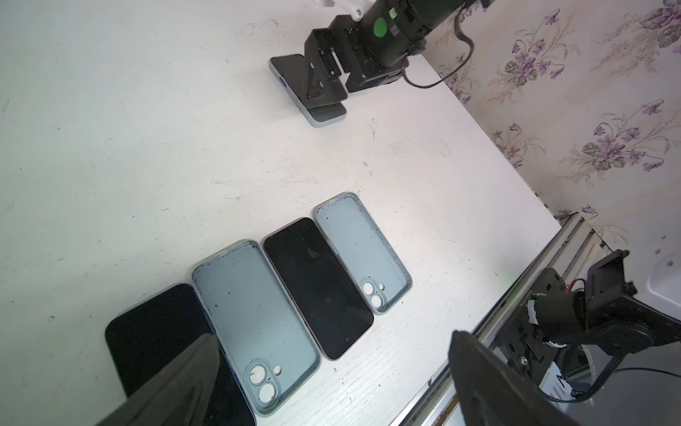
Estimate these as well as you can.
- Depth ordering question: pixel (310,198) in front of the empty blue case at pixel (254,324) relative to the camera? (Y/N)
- N.
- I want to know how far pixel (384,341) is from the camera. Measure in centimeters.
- ~28.4 cm.
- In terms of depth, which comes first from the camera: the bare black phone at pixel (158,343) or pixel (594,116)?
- The bare black phone at pixel (158,343).
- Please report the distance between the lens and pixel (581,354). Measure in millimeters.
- ~369 mm.
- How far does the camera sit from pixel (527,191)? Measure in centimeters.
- ~51.2 cm.
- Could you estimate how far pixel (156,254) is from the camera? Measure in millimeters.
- ~244 mm.
